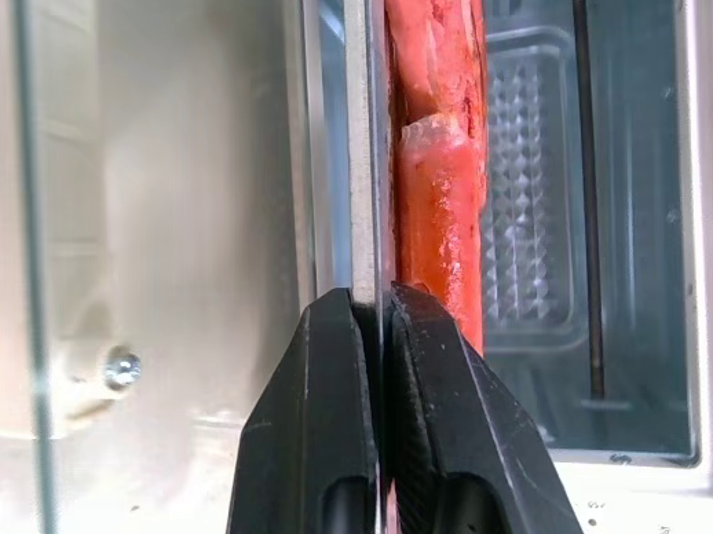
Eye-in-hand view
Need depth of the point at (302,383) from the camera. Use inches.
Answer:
Its depth is about 3 inches.
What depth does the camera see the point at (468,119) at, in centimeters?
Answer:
11 centimeters.
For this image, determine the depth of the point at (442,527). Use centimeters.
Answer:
The depth is 6 centimeters.
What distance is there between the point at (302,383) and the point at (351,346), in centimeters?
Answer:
Somewhere around 1 centimeter.
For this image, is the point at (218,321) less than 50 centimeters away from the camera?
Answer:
yes
